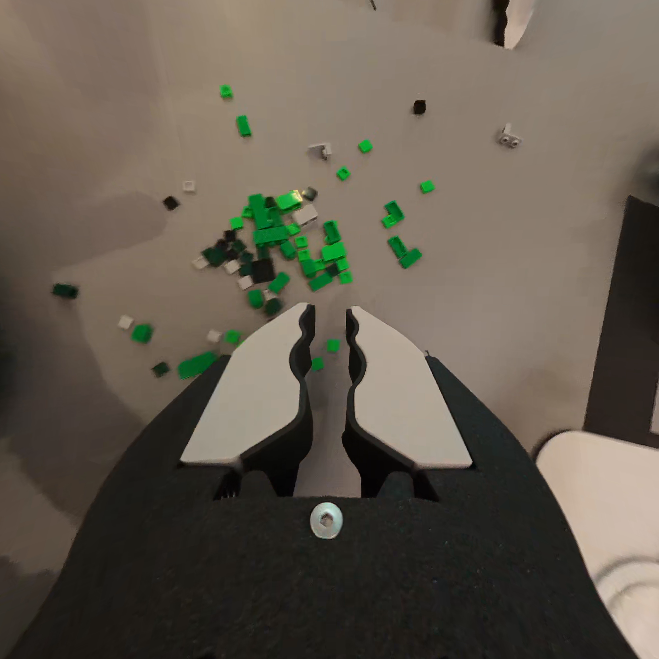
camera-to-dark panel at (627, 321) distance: 206 mm
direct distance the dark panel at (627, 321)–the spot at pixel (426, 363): 224 mm
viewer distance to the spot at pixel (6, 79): 212 mm
